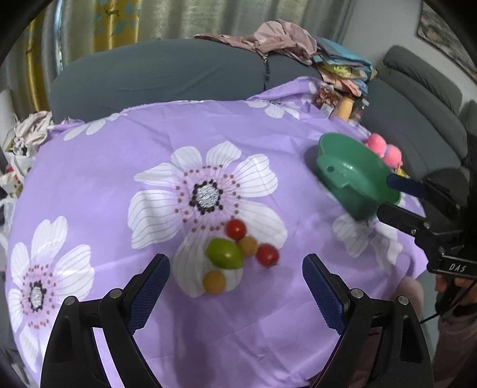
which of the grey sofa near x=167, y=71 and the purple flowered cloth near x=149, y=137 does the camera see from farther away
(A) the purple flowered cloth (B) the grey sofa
B
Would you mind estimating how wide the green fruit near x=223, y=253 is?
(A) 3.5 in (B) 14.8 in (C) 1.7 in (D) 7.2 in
C
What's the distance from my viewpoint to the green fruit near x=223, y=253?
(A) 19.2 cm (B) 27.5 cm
A
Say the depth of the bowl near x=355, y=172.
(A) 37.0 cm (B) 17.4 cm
A
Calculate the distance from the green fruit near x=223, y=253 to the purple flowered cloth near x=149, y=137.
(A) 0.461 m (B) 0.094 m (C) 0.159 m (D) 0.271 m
D
